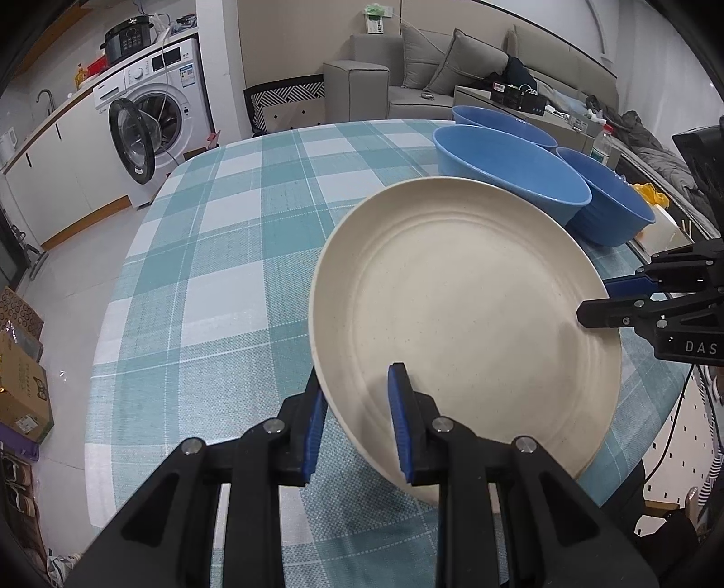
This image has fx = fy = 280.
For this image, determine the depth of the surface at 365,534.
Maybe 110 mm.
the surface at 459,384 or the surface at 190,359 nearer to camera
The surface at 459,384 is nearer the lens.
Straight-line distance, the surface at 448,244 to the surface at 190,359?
The distance is about 200 mm.
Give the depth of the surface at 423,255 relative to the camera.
I'd estimate 169 mm.
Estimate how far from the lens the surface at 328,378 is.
It's 108 mm away.
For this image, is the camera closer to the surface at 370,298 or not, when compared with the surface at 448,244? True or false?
true
